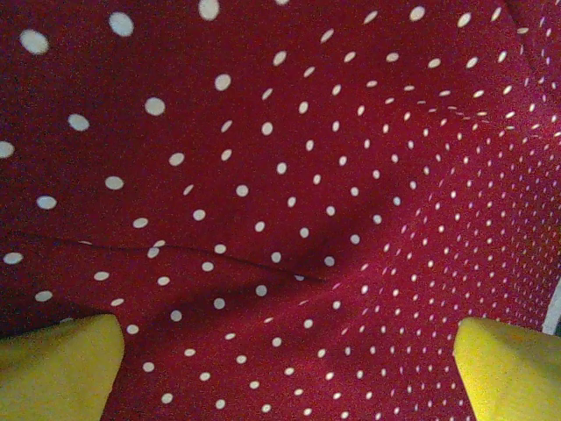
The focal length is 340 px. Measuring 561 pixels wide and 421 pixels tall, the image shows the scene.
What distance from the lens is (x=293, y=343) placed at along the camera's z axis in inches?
4.91

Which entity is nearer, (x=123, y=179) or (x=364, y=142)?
(x=123, y=179)

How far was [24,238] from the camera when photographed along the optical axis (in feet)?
0.25

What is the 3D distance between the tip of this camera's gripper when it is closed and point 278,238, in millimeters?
32

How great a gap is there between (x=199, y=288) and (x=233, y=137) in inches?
1.79

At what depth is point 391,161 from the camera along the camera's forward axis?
5.03 inches

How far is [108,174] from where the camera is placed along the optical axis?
7.9 centimetres

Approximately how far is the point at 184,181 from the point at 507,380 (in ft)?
0.28

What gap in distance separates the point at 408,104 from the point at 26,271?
0.420 feet

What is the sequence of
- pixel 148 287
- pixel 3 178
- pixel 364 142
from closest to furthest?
pixel 3 178
pixel 148 287
pixel 364 142

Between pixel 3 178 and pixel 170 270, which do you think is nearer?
pixel 3 178

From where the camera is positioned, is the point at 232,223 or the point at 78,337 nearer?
the point at 78,337

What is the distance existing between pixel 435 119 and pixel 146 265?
122mm

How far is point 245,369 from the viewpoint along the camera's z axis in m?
0.12

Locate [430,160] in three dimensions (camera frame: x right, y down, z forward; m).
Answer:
(0.064, -0.021, 0.144)

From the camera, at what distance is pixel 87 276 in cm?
8.4

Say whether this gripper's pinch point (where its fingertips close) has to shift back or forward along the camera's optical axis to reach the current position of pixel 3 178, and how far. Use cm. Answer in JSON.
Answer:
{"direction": "back", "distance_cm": 2.4}

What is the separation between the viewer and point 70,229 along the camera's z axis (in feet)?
0.26

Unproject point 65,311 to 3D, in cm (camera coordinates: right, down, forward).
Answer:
(-5.3, 2.5, 8.3)

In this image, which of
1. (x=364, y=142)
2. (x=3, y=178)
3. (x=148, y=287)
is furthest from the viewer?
(x=364, y=142)

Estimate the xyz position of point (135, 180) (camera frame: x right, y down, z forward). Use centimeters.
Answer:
(-3.5, -0.7, 8.3)

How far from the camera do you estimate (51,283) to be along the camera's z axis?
8.0 cm

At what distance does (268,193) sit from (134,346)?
0.194 feet

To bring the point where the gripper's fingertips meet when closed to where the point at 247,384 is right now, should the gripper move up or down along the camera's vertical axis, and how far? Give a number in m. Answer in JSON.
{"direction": "down", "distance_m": 0.027}

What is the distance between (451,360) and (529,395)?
0.14 metres

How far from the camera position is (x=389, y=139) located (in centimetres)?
12.6

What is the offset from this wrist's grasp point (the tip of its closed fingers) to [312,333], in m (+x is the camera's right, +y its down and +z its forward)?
(0.011, 0.012, 0.034)
